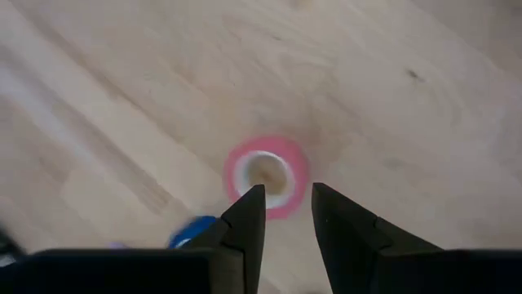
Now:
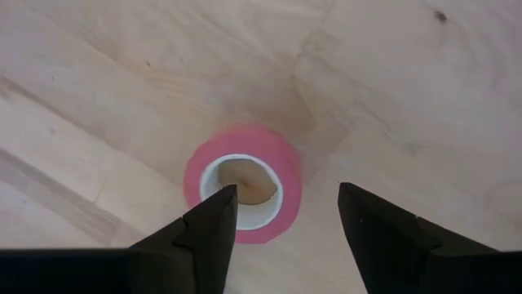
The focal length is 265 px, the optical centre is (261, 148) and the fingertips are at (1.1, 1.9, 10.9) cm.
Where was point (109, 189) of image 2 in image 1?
[169, 171]
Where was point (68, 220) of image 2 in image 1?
[134, 191]
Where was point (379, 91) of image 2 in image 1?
[370, 121]
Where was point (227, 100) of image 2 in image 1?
[263, 117]
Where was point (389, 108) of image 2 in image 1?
[377, 133]
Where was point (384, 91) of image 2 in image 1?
[374, 121]
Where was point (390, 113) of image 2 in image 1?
[377, 137]
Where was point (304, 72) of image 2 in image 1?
[318, 102]
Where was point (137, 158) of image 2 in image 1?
[193, 150]
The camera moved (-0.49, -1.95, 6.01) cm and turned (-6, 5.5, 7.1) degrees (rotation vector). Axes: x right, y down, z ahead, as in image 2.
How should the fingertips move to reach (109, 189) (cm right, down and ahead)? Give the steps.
Match in image 1: (169, 171)
Lens distortion: small
With the camera's turn undone = (169, 171) rotated by (6, -5.5, -7.1) degrees = (142, 157)
Shift in x = 142 - 109 = 33 px
Pixels from centre = 142 - 261 = -119 px
Depth = (focal length * move right - pixels from centre * move ahead) / shift = (265 * (-0.49) - (-119) * 6.01) / 33 = (-129.85 - (-715.19)) / 33 = 585.34 / 33 = 17.7 cm
Right of the camera ~ -10.3 cm
Down from the camera ~ 2.7 cm
Offset = (right, down, depth) - fingertips = (-10.3, 2.7, 17.7) - (1.1, 1.9, 10.9) = (-11.4, 0.8, 6.8) cm
If I closed now, would that point be between the fingertips? no
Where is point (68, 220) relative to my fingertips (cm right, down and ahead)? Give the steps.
Match in image 1: (134, 191)
Lens distortion: small
With the camera's turn undone = (134, 191) rotated by (6, -5.5, -7.1) degrees = (108, 182)
Shift in x = 108 - 68 = 40 px
Pixels from centre = 108 - 261 = -153 px
Depth = (focal length * move right - pixels from centre * move ahead) / shift = (265 * (-0.49) - (-153) * 6.01) / 40 = (-129.85 - (-919.53)) / 40 = 789.68 / 40 = 19.7 cm
Right of the camera ~ -14.5 cm
Down from the camera ~ 5.4 cm
Offset = (right, down, depth) - fingertips = (-14.5, 5.4, 19.7) - (1.1, 1.9, 10.9) = (-15.6, 3.5, 8.8) cm
If I closed now, would that point be between the fingertips? no
